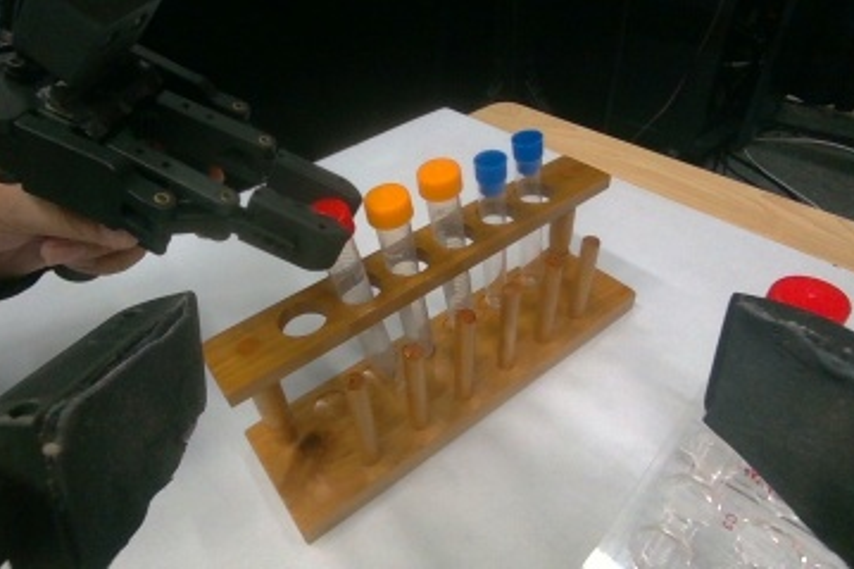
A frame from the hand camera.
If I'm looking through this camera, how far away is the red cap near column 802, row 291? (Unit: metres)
0.159 m
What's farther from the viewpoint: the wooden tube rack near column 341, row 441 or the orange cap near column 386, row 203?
the wooden tube rack
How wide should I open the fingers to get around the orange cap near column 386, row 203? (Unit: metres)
0.020 m
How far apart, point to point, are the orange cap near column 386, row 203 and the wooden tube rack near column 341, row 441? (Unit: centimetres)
12.4 cm
